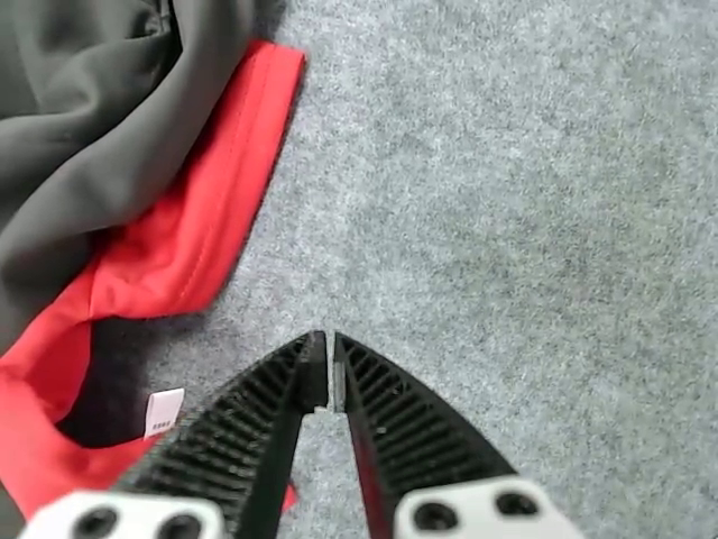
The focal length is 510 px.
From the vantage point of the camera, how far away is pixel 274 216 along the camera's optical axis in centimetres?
19.0

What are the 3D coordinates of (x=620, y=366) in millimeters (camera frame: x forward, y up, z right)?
(189, -38, 102)

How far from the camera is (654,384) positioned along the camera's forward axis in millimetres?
189

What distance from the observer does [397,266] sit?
189 millimetres

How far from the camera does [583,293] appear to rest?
7.42 inches

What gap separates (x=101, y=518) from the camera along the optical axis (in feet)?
0.241

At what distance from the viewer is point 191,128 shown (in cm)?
16.7

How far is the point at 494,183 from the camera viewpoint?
18.7 centimetres

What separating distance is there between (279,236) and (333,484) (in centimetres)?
9.6

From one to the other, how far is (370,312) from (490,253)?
0.049 meters

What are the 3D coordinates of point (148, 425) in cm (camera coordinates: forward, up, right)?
(16.6, -5.2, -6.4)

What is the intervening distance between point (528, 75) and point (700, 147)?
6.7 cm

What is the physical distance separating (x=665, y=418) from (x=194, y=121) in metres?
0.199

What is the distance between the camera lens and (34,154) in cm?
16.2

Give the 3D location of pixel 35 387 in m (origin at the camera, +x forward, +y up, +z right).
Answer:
(0.150, -0.036, -0.091)

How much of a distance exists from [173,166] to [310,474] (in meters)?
0.122

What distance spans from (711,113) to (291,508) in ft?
0.695

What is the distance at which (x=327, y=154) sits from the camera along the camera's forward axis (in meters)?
0.188
